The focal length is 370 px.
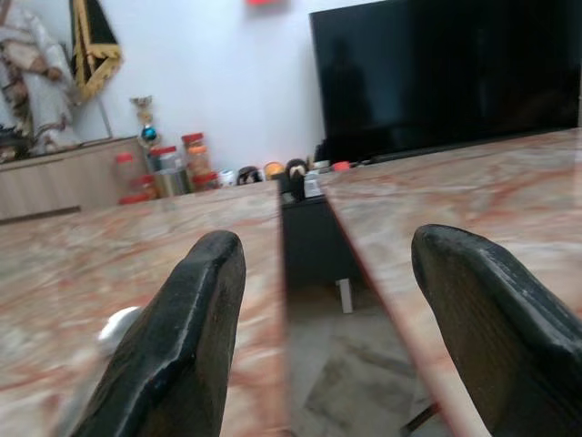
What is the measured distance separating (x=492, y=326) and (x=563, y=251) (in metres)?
0.396

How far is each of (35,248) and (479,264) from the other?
901 mm

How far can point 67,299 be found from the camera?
0.488 meters

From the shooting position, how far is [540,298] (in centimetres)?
6.3

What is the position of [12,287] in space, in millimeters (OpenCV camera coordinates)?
(-433, 108, 565)

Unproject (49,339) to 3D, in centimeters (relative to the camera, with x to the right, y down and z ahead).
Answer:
(-26.0, 13.0, 39.3)

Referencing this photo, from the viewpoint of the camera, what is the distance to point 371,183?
804 mm

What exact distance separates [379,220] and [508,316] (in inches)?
20.13

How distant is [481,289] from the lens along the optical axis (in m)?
0.069

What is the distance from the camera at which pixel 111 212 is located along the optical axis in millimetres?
957

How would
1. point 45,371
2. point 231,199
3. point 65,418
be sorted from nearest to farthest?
point 65,418
point 45,371
point 231,199

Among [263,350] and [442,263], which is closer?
[442,263]

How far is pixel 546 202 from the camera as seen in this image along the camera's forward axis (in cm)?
51.6

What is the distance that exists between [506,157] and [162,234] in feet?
2.471

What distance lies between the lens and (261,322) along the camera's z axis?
348mm

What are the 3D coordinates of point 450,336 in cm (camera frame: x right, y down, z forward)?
(3.8, 2.8, 8.7)

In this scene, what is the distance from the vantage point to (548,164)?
27.86 inches

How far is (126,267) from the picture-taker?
1.846 ft

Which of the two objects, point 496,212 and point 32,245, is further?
point 32,245

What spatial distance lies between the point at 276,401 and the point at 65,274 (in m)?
0.476

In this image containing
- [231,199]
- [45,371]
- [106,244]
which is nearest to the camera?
[45,371]

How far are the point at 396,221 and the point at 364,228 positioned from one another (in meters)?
0.050

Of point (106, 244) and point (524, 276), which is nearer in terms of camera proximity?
point (524, 276)
